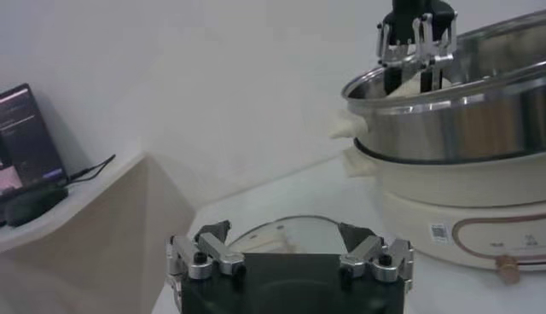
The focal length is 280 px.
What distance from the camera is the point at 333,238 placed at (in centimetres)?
46.4

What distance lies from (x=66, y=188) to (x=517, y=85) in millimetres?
751

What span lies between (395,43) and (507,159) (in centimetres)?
18.0

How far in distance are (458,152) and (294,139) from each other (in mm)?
463

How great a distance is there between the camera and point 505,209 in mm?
277

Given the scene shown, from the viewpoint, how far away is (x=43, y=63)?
660 millimetres

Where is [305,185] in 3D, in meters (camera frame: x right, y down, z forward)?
(0.074, 0.063, 0.659)

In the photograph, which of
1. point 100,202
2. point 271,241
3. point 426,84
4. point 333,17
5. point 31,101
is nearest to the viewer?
point 426,84

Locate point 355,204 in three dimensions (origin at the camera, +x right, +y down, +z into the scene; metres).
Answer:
(0.151, 0.086, 0.524)

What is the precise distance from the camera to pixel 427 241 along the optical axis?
0.34m

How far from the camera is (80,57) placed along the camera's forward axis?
0.65 metres

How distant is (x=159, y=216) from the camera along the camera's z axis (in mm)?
801

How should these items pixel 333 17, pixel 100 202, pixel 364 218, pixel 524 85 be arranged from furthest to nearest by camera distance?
pixel 100 202
pixel 333 17
pixel 364 218
pixel 524 85

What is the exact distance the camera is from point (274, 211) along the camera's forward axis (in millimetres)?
612

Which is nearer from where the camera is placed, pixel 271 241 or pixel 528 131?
pixel 528 131

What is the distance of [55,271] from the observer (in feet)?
2.85

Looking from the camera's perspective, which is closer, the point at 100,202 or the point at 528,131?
the point at 528,131

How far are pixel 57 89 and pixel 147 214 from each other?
388mm

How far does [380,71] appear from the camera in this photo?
451mm

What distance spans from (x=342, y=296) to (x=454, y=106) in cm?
20.9

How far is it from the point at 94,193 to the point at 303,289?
558 millimetres

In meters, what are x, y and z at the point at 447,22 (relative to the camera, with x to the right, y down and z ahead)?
(0.172, -0.135, 0.275)

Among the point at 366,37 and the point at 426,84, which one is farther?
the point at 366,37
